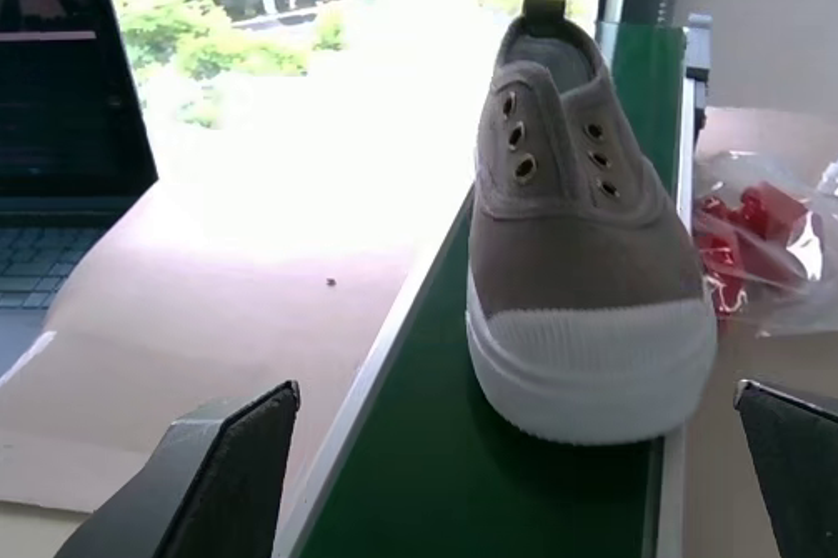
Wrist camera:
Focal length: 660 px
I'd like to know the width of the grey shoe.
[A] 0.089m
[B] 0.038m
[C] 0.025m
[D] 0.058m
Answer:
[D]
